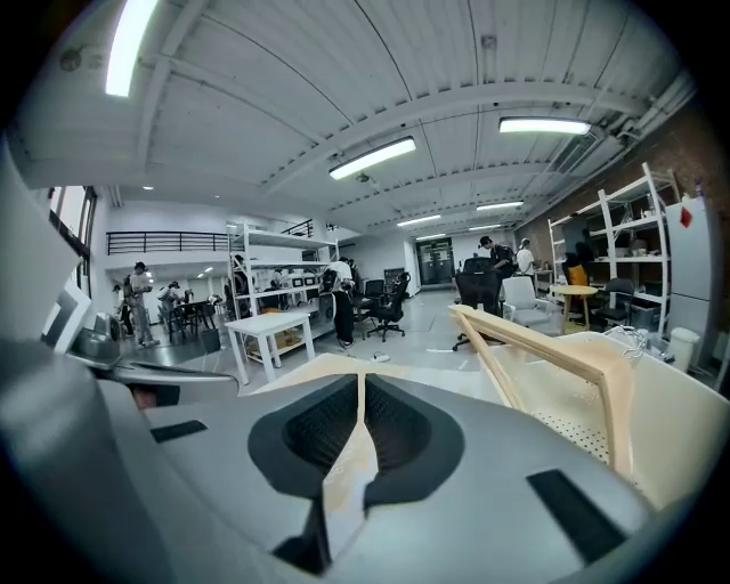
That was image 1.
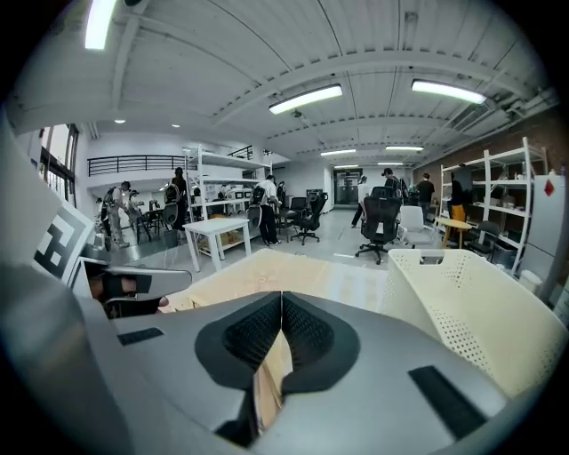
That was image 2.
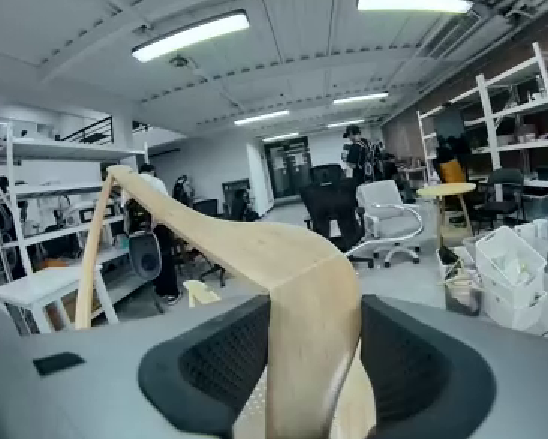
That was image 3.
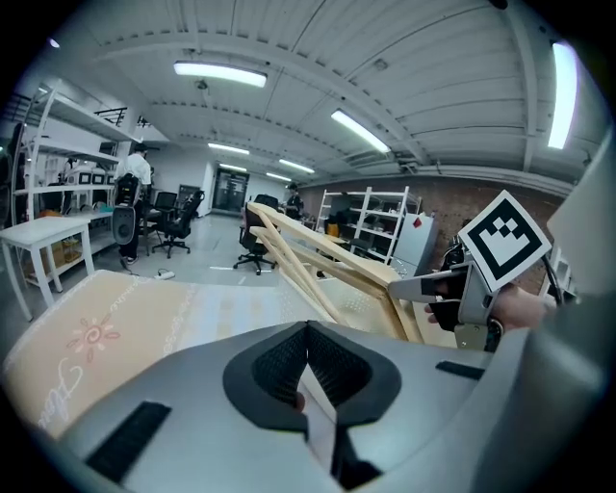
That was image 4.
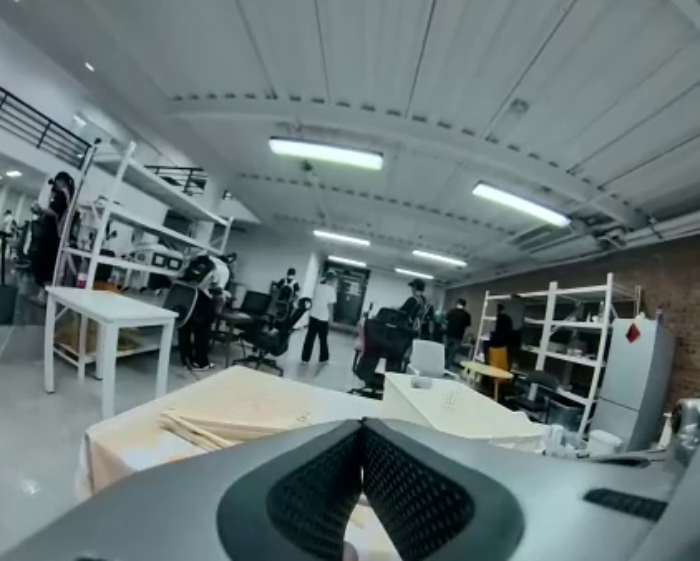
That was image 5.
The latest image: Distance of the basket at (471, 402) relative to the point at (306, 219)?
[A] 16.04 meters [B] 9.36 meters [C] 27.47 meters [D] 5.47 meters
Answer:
D
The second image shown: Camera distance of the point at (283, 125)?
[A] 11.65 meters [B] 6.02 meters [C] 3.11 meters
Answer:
C
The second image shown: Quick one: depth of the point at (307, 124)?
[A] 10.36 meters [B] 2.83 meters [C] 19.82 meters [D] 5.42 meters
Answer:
B
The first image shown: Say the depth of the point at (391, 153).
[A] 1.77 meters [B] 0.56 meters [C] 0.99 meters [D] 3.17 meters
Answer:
A
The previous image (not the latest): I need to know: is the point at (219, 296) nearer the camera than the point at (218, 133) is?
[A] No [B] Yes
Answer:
B
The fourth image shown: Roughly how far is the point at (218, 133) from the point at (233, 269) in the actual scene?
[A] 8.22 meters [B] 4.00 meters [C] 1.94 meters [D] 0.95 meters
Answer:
B
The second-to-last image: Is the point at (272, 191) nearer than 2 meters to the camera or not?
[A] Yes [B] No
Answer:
B
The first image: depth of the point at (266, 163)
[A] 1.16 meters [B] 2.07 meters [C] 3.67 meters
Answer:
B
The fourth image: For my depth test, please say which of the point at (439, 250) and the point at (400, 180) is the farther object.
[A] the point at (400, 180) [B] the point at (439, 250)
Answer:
A
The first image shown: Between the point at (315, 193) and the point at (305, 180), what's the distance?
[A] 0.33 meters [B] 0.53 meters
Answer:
B
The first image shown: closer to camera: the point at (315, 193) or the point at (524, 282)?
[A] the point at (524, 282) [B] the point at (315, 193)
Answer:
A
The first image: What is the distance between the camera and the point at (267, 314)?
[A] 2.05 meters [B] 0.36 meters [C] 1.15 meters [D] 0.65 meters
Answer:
A
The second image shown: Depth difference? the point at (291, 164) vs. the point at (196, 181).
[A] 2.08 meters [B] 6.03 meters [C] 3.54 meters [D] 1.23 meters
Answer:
C
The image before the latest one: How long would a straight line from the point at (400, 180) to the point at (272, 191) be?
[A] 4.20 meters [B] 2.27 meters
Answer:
A
